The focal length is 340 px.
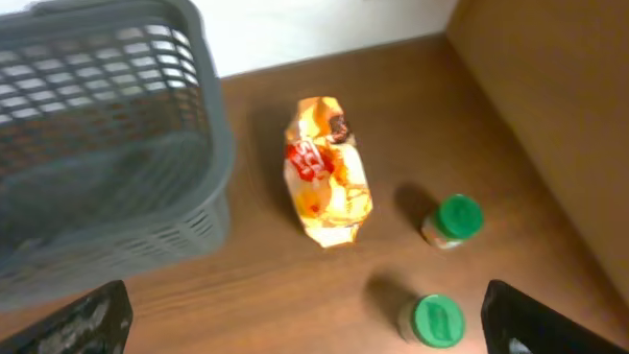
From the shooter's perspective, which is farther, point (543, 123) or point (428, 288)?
point (543, 123)

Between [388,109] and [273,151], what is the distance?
9.73 inches

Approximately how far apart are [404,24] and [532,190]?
419 millimetres

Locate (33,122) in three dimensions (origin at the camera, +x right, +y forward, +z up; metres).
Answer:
(-0.411, 0.485, 0.080)

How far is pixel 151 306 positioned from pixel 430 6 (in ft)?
2.48

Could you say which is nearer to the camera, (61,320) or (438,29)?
(61,320)

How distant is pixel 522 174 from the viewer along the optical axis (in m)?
0.63

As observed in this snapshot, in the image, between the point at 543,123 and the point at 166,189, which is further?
the point at 543,123

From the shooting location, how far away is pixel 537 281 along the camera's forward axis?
551mm

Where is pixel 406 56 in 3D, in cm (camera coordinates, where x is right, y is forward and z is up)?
(20.2, 74.5, 26.5)

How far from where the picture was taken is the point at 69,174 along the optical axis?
0.56 meters

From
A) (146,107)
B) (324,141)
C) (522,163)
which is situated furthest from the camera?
(522,163)

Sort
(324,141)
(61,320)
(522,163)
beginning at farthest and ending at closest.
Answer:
(522,163), (324,141), (61,320)

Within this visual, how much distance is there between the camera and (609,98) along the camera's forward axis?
478mm

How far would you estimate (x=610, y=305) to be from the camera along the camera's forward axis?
541 millimetres

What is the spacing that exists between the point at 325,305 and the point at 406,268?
0.14 m

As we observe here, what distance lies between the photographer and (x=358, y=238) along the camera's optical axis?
1.849 feet

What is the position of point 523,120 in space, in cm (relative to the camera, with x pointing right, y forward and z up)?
(39.5, 64.0, 10.7)

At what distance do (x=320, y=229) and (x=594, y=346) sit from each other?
0.44 meters

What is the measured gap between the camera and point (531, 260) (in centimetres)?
56.5

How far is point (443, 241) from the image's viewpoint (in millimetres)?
529

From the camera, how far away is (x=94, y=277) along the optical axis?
444 millimetres

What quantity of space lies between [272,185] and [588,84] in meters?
0.51
